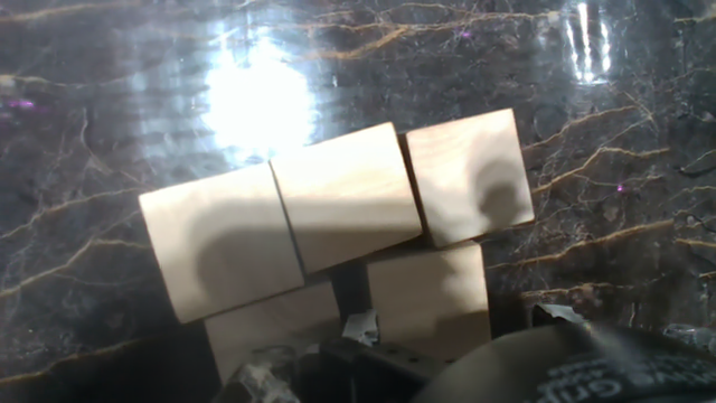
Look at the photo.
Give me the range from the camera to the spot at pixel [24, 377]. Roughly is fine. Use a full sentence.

The z-distance from the camera to the spot at pixel [24, 377] is 0.22 meters.

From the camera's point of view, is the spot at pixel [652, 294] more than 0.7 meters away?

No.

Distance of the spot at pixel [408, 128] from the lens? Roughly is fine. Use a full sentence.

From the lens, the spot at pixel [408, 128] is about 0.25 meters away.

